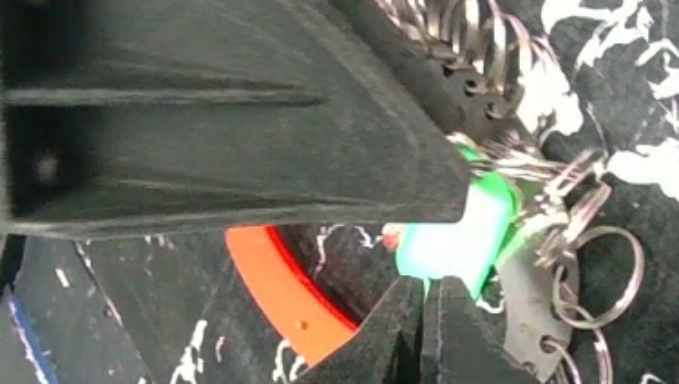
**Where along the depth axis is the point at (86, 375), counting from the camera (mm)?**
Its depth is about 355 millimetres.

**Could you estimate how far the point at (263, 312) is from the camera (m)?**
Depth: 0.250 metres.

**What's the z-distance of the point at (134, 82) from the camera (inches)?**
I'd say 5.2 inches.

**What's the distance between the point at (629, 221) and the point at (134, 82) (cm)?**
Roughly 9.6 centimetres.

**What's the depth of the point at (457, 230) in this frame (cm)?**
The depth is 16.4 centimetres.

